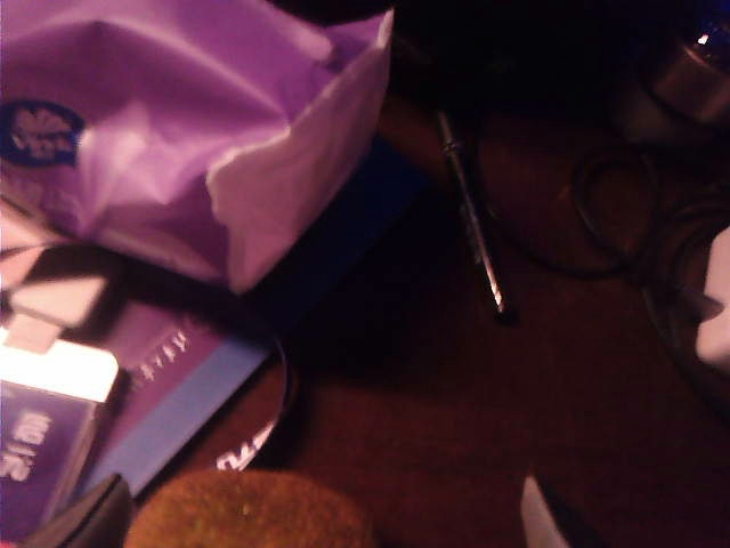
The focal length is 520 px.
**So which is further, the point at (645, 448) or the point at (284, 242)?**
The point at (645, 448)

**Which sits further from the lens, the point at (289, 222) or the point at (381, 249)?**
The point at (381, 249)

**Which is closest to the camera between the point at (139, 313) and the point at (566, 337)?**
The point at (139, 313)

**Length of the straight line joining the point at (381, 249) and the point at (130, 481)?**
Approximately 12.6 centimeters

